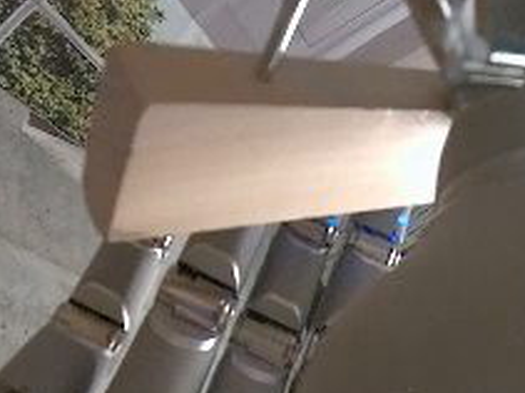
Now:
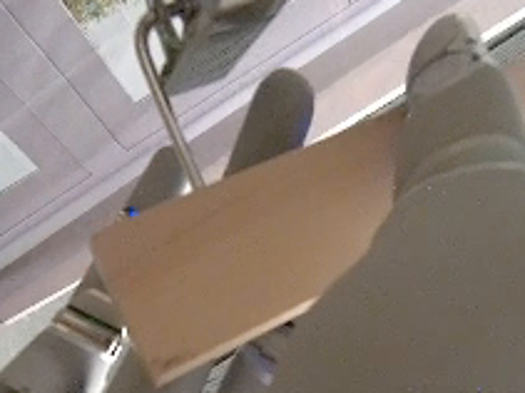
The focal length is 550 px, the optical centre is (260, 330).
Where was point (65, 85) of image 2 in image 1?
out of view
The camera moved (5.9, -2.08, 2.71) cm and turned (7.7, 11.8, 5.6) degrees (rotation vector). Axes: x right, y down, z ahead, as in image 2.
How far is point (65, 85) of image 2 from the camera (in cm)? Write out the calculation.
Match in image 1: out of view, so can't triangulate
Depth ≈ 61.4 cm
